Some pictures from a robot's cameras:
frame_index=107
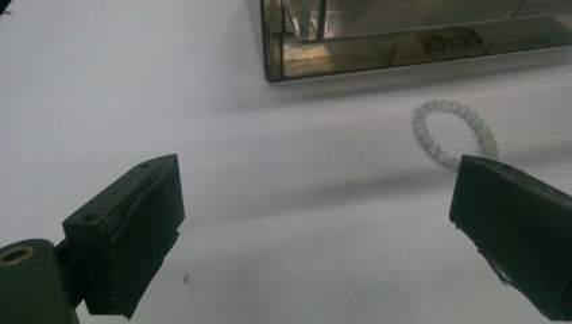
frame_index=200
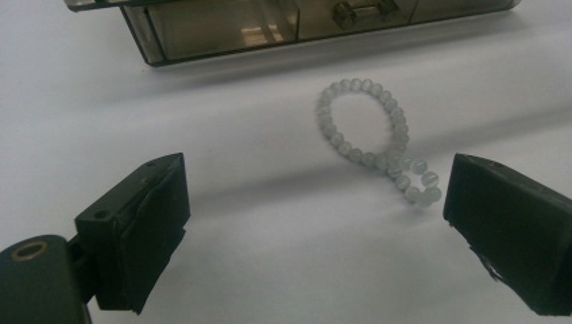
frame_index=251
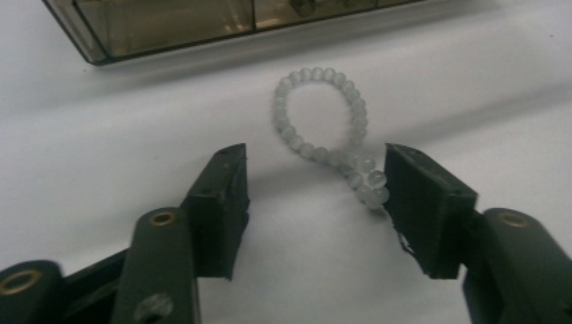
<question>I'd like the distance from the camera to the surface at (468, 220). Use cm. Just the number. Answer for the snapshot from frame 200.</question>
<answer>8.5</answer>
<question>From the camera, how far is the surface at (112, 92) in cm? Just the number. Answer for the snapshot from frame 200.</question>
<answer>14.7</answer>
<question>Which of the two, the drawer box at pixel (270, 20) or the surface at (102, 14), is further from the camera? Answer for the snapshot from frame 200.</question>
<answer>surface at (102, 14)</answer>
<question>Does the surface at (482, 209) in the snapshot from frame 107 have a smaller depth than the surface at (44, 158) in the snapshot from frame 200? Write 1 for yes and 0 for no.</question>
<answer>1</answer>
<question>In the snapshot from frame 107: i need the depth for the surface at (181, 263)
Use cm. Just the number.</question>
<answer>12.3</answer>
